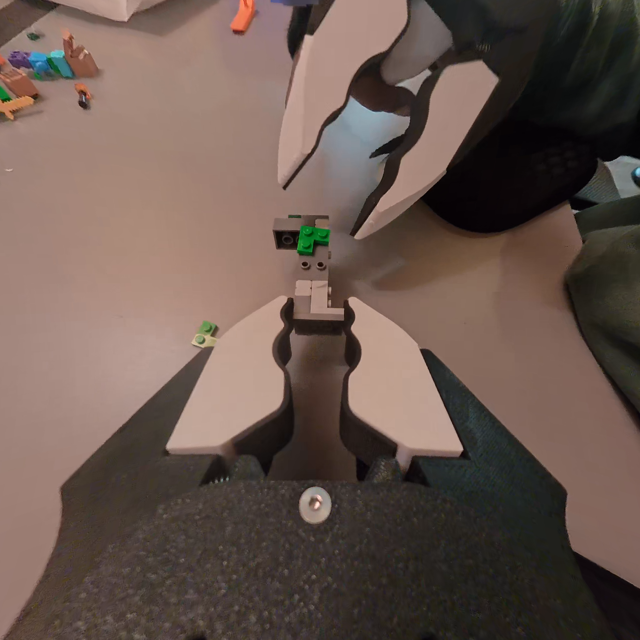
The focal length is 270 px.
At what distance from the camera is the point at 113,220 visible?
19.3cm

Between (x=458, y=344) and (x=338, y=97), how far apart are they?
0.151m

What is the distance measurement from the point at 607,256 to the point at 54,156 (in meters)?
0.416

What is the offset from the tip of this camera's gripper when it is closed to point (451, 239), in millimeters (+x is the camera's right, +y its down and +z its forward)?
(106, -55, 70)

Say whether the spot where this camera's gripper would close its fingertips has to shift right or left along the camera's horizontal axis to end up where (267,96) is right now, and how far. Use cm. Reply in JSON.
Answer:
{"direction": "left", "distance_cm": 5.2}

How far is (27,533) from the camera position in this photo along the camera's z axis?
0.387ft

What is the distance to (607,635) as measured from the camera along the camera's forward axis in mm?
39

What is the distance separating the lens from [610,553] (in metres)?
0.133

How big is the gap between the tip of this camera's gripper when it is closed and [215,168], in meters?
0.166

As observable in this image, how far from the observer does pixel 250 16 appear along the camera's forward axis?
0.335 metres

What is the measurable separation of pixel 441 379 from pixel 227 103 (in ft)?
1.049

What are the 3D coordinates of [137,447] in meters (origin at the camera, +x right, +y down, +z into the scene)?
(-0.042, 0.029, 0.061)

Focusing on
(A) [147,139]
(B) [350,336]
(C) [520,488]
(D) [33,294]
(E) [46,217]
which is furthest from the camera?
(A) [147,139]

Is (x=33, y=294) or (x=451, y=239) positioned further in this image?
(x=451, y=239)

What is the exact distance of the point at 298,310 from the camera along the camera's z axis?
0.127 metres

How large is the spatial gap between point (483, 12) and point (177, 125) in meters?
0.241

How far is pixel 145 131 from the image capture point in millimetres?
236

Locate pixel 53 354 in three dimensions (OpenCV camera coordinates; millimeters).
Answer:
(-150, 19, 151)

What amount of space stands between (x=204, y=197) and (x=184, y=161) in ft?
0.147

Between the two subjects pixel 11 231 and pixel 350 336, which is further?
pixel 11 231

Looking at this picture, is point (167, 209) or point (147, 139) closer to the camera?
point (167, 209)

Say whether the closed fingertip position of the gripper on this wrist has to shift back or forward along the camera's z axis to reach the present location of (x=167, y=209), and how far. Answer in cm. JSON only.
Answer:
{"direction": "forward", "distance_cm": 5.8}

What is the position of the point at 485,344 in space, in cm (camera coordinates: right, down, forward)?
(10.9, 1.6, 17.7)

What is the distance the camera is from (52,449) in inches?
5.19

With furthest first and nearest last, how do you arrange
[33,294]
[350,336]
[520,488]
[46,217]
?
1. [46,217]
2. [33,294]
3. [350,336]
4. [520,488]

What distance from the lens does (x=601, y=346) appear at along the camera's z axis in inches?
6.86

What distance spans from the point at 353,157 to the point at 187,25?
288 mm
